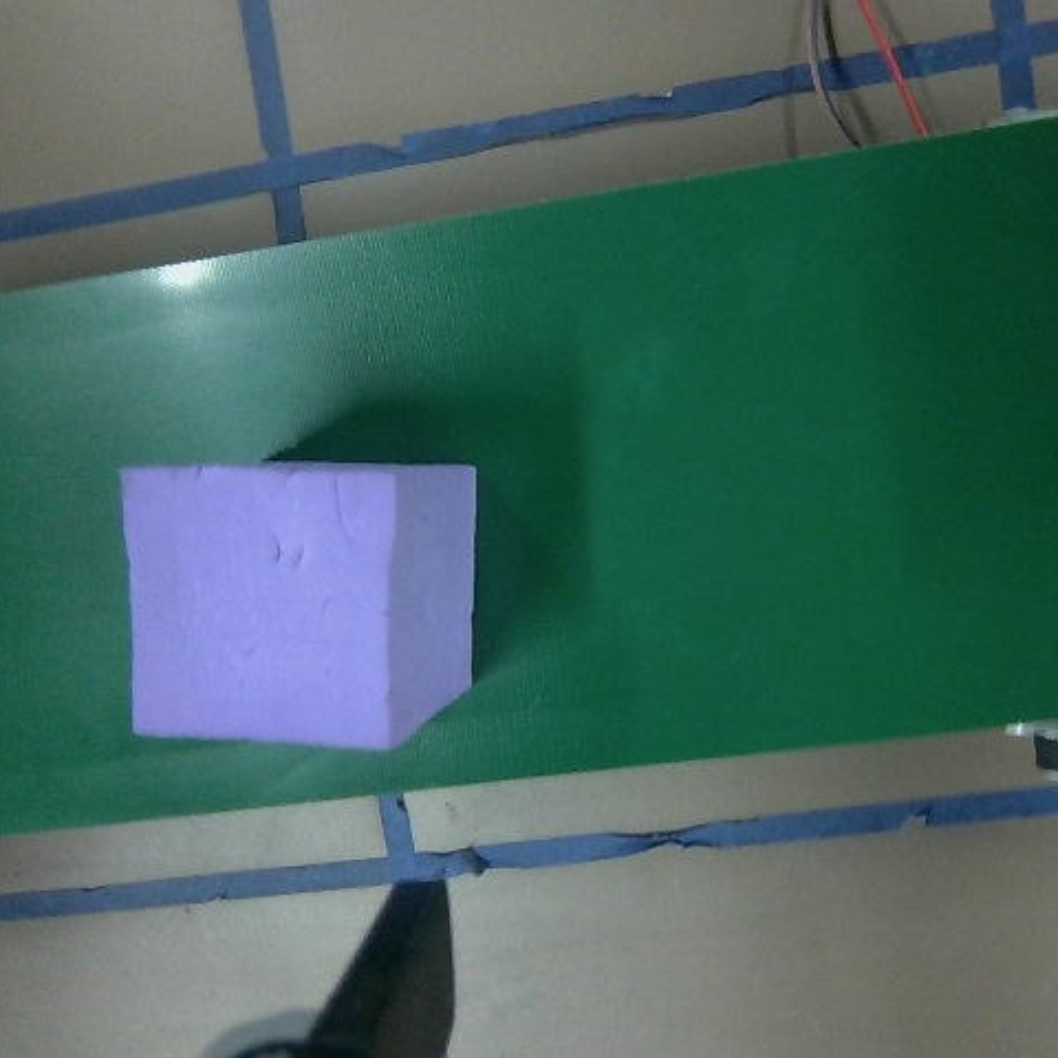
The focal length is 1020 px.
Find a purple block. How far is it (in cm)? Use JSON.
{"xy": [300, 589], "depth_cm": 22.3}
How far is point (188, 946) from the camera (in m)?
0.37
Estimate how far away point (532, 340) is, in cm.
26.4
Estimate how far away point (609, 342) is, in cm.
26.2
